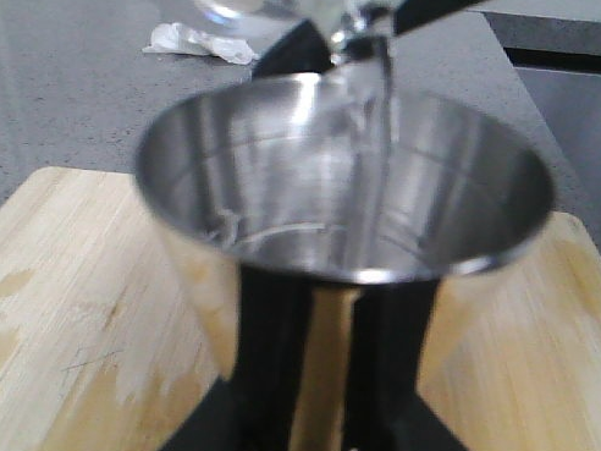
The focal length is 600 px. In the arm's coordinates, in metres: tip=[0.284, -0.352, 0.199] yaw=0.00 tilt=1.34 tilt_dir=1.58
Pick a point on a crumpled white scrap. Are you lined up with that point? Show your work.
Crumpled white scrap: at (196, 40)
Spot straight below the gripper: (310, 391)
Offset right in the image ≈ -0.093 m
Offset up in the image ≈ 0.411 m
Image right, in the arm's axes = (cos(yaw), sin(yaw)) = (cos(0.00), sin(0.00)) = (1.000, 0.000)
Image up, in the arm's axes = (-sin(yaw), cos(yaw)) = (0.000, 1.000)
Move = offset right × image right + offset up × image up = -0.093 × (1.000, 0.000) + 0.411 × (0.000, 1.000) = (-0.093, 0.411) m
New position = tip + move = (0.284, -0.352) + (-0.093, 0.411) = (0.191, 0.059) m
Length of the move = √((-0.093)² + 0.411²) = 0.421 m
Lined up (within 0.02 m)? 0.421 ≥ 0.02, so no
